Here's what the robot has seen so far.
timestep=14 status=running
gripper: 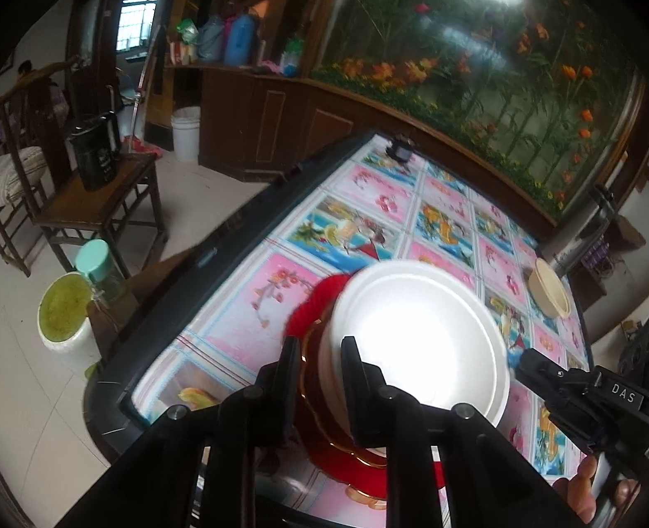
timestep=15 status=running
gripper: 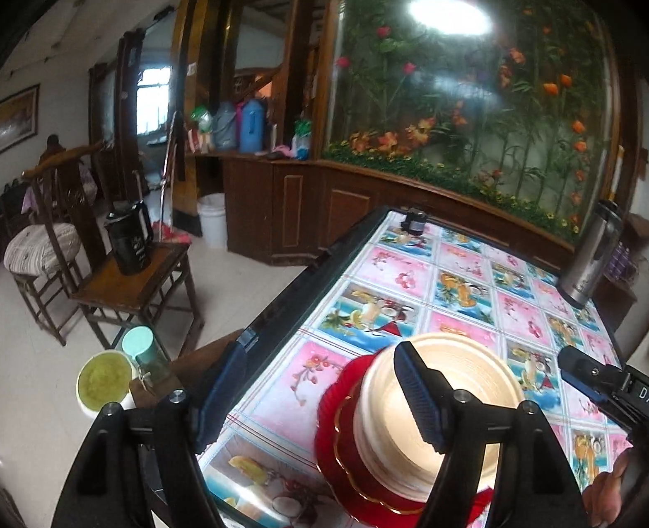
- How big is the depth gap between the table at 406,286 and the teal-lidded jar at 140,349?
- 11.6 centimetres.
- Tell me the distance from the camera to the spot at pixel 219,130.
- 143.7 centimetres.
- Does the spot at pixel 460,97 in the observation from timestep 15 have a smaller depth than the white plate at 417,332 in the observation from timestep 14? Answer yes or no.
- No.
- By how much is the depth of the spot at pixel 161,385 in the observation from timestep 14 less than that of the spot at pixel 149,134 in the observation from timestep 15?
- 303.3 centimetres.
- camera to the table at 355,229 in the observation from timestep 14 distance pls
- 34.3 centimetres.
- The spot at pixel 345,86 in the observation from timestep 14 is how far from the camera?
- 112.0 centimetres.
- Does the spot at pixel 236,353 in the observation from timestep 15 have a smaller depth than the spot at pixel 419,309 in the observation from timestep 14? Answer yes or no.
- Yes.
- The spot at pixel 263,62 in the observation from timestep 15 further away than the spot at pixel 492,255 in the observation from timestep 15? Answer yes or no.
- Yes.
